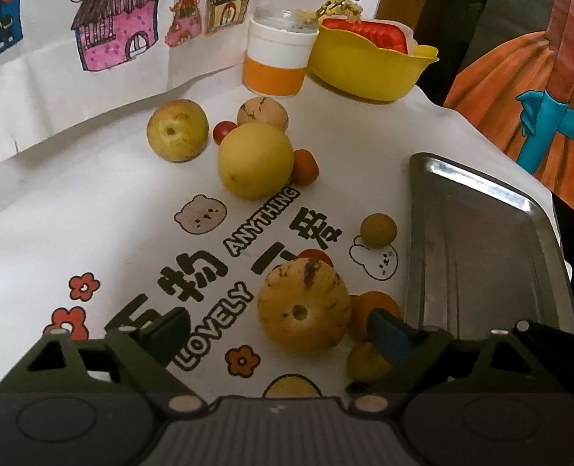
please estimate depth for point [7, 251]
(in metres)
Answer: The depth is 0.162 metres.
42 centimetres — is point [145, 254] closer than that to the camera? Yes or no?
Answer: yes
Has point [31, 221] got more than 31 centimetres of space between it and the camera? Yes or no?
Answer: no
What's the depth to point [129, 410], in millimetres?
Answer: 51 millimetres from the camera.
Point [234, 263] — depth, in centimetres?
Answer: About 20.5 centimetres from the camera.
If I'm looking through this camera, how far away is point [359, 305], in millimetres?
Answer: 179 millimetres.
